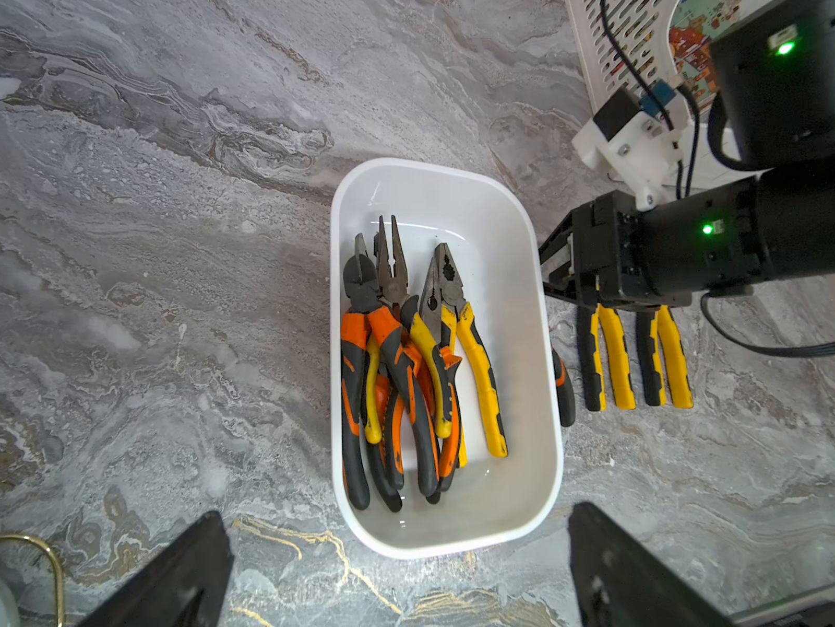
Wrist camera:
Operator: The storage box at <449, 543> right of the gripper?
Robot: Yes.
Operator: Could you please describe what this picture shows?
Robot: A white container holding several pliers with orange-and-black or yellow-and-black handles sits on a grey marble-patterned surface, with a black robot arm and more hand tools to its right.
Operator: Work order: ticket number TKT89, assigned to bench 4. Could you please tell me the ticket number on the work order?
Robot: The ticket number is TKT89.
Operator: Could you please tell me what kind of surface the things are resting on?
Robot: A grey marble-patterned surface.
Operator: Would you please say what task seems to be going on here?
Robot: A robot seems to be moving pliers into or out of a white container.
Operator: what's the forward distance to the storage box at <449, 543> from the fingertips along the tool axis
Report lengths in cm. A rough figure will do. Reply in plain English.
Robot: Moving straight along its axis, the tool tip reaches the level of the storage box at <449, 543> after 7 centimetres.
